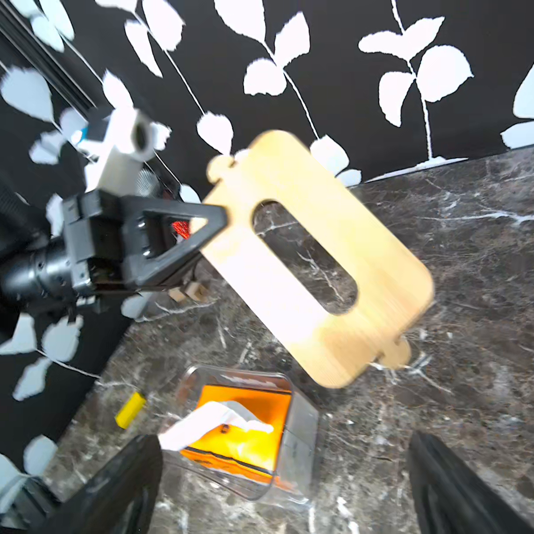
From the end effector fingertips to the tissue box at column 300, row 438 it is 29.1 centimetres.
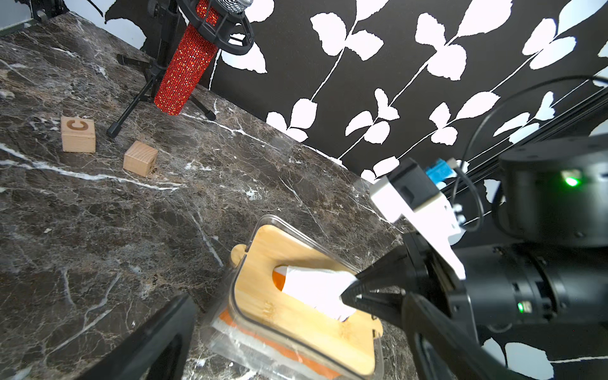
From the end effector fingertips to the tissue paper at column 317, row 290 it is 14.7 centimetres.
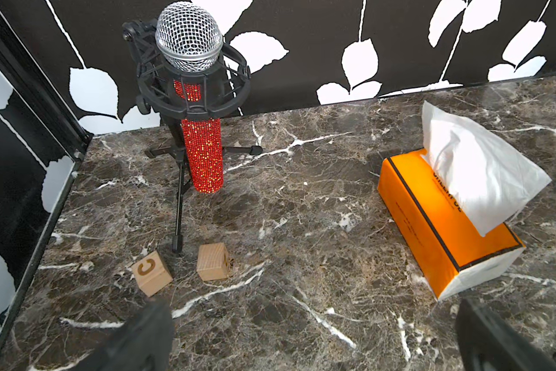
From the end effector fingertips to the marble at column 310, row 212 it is 32.4 centimetres.
